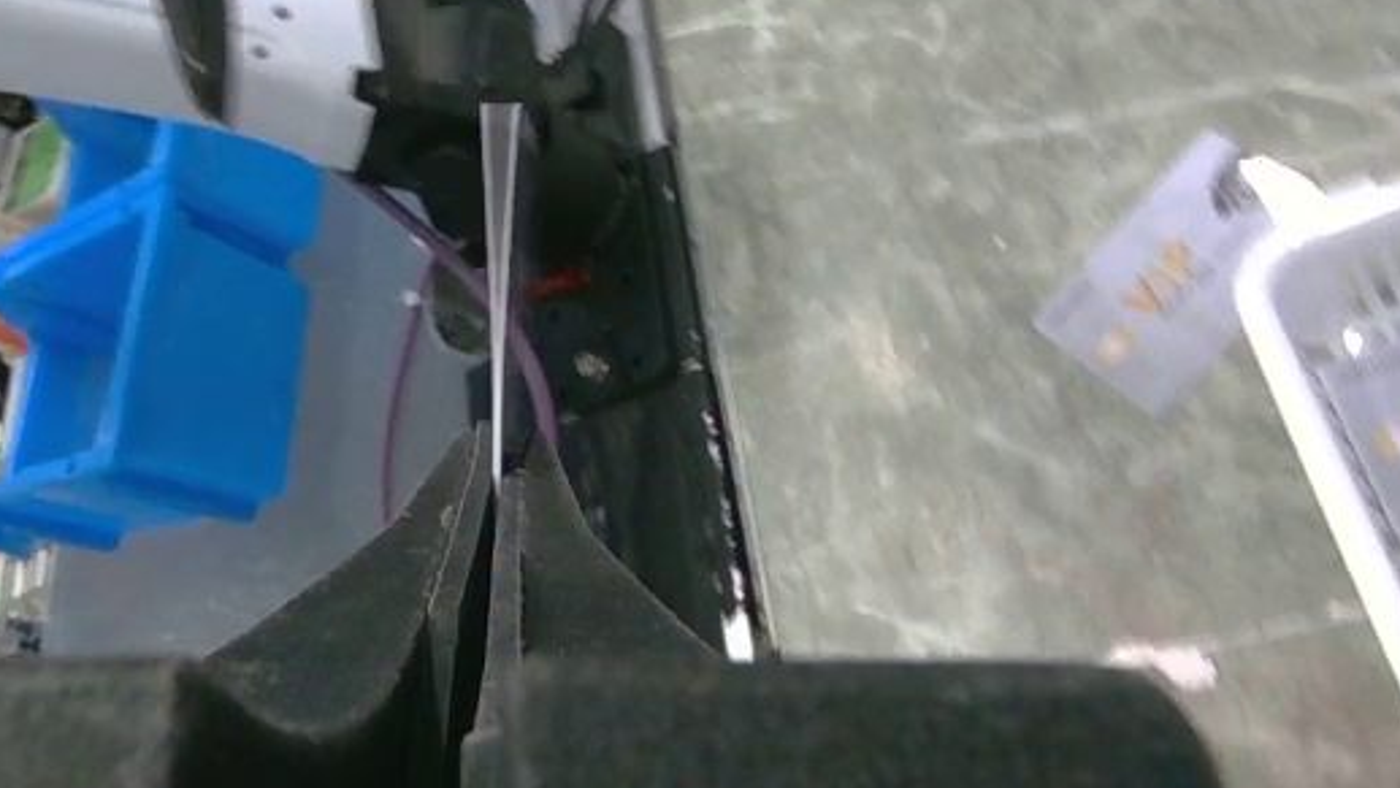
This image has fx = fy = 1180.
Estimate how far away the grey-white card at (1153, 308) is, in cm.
36.5
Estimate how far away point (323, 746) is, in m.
0.042
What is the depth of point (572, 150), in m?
0.511
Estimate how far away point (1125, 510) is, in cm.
36.5
